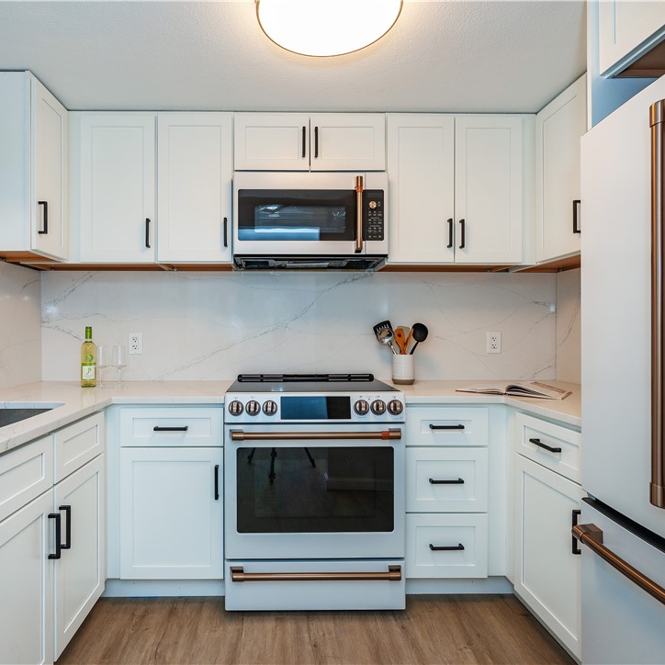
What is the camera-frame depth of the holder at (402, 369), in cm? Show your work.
Opposite edges: (403, 353), (403, 384)
Real span parallel to the image plane ≈ 16.7 cm
Span in the image = 384 - 353 = 31 px
Focal length ≈ 440 px
Depth = focal length × real span / span in the image = 440 × 16.7 / 31 = 237.0 cm
